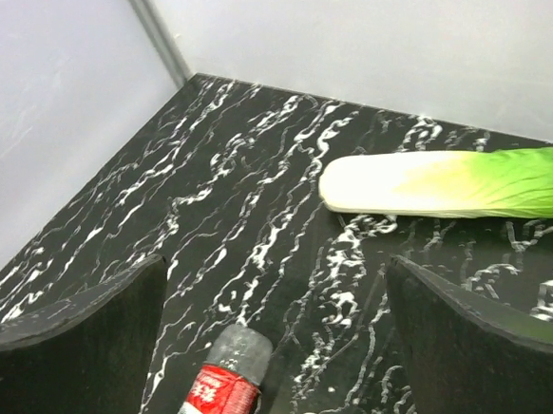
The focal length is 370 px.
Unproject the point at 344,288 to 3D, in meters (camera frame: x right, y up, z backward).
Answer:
(0.081, -0.097, -0.441)

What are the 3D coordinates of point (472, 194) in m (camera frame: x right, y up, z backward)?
(0.215, 0.014, -0.403)

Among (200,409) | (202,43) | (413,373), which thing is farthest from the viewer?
(202,43)

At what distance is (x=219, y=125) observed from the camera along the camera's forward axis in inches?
27.15

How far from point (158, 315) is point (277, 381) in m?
0.304

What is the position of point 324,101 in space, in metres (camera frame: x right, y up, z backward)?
(0.084, 0.184, -0.654)

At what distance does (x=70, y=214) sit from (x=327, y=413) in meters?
0.539

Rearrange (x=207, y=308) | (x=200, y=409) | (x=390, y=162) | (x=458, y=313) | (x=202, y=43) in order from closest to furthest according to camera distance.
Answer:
(x=458, y=313)
(x=200, y=409)
(x=390, y=162)
(x=207, y=308)
(x=202, y=43)

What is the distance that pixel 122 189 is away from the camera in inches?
25.84

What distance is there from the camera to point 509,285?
15.49 inches

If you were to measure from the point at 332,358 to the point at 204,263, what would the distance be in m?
0.217

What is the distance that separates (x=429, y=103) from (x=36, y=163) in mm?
658

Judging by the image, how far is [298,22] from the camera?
57.0 cm

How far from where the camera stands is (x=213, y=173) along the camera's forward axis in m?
0.619

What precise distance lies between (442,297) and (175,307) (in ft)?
1.453

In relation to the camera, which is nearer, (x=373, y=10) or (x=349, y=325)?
(x=349, y=325)

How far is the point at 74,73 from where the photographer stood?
662 millimetres

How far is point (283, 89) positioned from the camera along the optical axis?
70.6cm

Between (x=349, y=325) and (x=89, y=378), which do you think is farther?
(x=349, y=325)

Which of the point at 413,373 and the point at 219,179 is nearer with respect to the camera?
the point at 413,373

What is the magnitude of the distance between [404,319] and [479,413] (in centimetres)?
4.7

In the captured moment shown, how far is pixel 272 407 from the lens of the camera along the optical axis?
0.383 meters

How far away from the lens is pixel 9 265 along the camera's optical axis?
61.7cm
